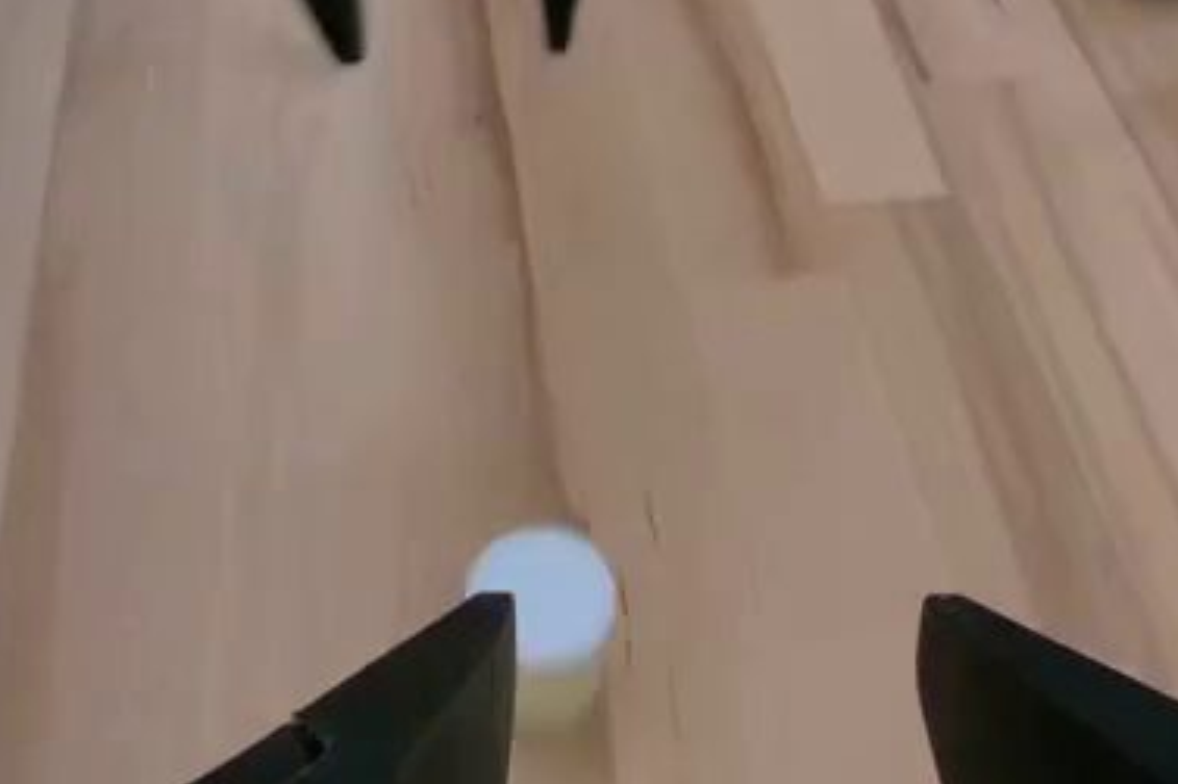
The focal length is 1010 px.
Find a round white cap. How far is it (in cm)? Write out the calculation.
Pixel: (539, 563)
Endpoints: (508, 536), (592, 656)
Size in pixels = sqrt((592 - 508)**2 + (656 - 536)**2) = 146 px
Physical size ~ 2.7 cm
Depth = focal length * physical size / size in pixels = 1010 * 2.7 / 146 = 18.7 cm
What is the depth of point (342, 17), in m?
0.187
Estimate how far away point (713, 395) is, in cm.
27.7
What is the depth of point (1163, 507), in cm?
26.9
